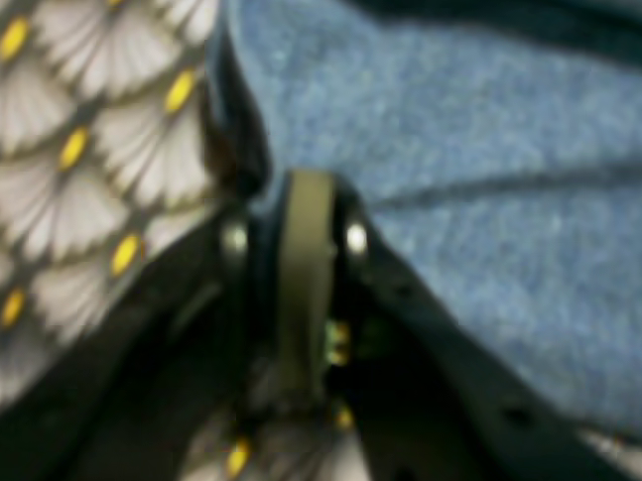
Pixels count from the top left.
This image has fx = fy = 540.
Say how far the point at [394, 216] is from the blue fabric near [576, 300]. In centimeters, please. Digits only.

4.1

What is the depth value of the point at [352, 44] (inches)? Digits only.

4.5

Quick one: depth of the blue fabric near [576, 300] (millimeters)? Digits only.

115

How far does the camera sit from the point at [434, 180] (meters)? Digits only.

0.115

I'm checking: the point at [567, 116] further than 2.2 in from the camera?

yep

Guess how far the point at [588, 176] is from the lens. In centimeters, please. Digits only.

11.6

